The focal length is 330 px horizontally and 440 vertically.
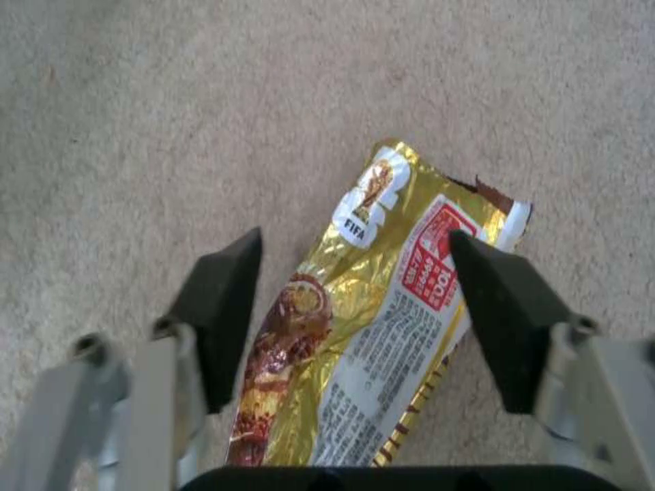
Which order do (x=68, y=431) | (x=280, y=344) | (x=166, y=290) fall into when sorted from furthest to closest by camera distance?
(x=166, y=290)
(x=280, y=344)
(x=68, y=431)

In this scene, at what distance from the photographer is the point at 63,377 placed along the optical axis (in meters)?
0.070

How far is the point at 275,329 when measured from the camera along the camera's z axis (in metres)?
0.138

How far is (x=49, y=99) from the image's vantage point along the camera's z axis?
175 mm

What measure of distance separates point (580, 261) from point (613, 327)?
2.8cm

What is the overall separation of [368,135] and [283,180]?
4.7 cm

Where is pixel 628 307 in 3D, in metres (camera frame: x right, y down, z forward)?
(0.148, 0.023, 0.162)

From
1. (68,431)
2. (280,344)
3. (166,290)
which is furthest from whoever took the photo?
(166,290)

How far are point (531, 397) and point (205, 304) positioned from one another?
86mm

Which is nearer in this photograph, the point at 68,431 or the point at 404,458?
the point at 68,431

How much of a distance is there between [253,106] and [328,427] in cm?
12.3

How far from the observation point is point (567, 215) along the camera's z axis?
166 millimetres

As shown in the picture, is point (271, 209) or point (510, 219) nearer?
point (510, 219)

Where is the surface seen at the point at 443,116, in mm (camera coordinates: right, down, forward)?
(60, -49, 171)

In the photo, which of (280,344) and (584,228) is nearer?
(280,344)

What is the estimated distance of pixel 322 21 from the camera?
178 mm

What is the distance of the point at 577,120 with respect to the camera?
17.1cm

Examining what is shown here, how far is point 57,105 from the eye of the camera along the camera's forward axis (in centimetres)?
17.5

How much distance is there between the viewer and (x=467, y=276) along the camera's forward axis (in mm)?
110

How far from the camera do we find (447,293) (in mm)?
139

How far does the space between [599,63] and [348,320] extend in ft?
0.556

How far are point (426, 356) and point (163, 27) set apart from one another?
0.600ft

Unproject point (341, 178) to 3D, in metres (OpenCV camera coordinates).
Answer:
(0.007, -0.025, 0.170)
